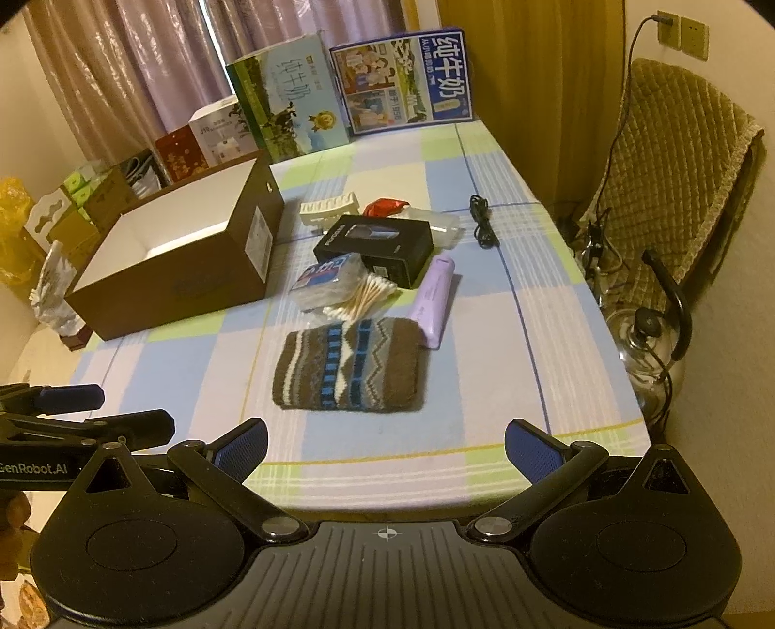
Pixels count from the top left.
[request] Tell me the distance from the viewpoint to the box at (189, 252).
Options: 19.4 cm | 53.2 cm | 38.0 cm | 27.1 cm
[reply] 38.0 cm
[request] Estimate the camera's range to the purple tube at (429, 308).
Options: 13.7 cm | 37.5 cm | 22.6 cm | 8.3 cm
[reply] 37.5 cm
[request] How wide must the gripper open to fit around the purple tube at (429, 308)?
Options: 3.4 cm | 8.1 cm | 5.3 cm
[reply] 3.4 cm
